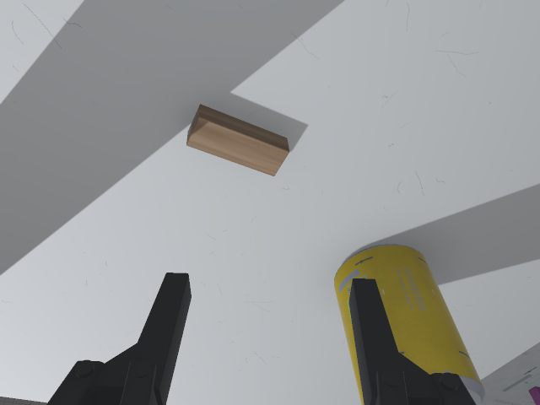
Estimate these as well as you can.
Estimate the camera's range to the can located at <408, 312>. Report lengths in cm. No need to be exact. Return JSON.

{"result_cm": 28}

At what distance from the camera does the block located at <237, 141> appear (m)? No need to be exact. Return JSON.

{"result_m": 0.24}

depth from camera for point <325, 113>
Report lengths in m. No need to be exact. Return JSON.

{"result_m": 0.25}

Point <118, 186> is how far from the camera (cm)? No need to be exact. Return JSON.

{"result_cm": 28}

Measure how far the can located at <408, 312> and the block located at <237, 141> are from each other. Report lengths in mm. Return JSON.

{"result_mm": 153}

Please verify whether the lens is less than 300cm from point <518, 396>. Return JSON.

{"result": true}

